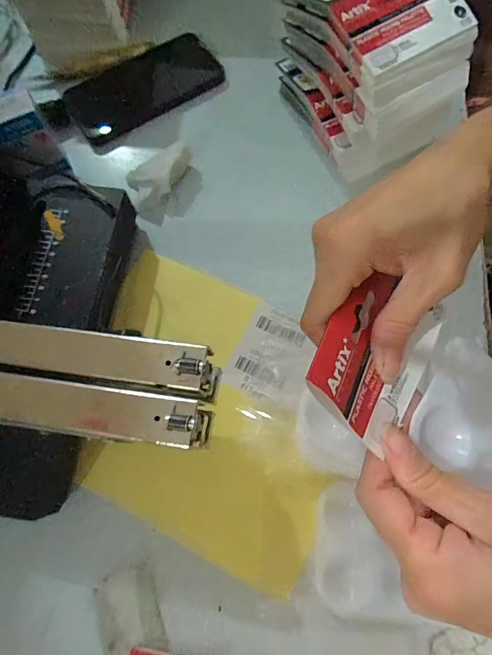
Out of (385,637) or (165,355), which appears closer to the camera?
(165,355)

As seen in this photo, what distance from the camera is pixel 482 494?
16.6 centimetres

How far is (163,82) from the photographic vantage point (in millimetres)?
413

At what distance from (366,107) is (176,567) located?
384mm

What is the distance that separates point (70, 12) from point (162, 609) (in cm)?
55.5

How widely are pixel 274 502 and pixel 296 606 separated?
68mm

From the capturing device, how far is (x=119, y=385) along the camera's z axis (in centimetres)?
21.1

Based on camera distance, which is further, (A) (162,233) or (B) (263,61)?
(B) (263,61)

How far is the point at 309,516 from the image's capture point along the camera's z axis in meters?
0.286

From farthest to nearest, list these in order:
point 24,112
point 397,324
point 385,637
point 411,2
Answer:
point 24,112 > point 411,2 > point 385,637 > point 397,324

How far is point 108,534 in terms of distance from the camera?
0.937 feet

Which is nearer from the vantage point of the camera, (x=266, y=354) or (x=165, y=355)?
(x=165, y=355)

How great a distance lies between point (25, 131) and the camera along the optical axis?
0.337 meters

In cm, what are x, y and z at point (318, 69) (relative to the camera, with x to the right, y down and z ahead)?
(6.3, -22.6, 33.8)

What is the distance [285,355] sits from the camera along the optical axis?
326mm

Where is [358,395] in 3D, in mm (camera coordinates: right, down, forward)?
(54, 32, 184)

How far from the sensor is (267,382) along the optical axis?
31.9 cm

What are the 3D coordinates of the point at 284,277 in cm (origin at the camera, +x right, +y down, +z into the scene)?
(3.5, -4.5, 35.0)

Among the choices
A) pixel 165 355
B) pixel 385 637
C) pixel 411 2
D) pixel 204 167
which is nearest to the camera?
pixel 165 355

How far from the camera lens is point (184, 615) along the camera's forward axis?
0.269 m

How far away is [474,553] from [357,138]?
312 mm

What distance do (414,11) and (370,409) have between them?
30.9 centimetres
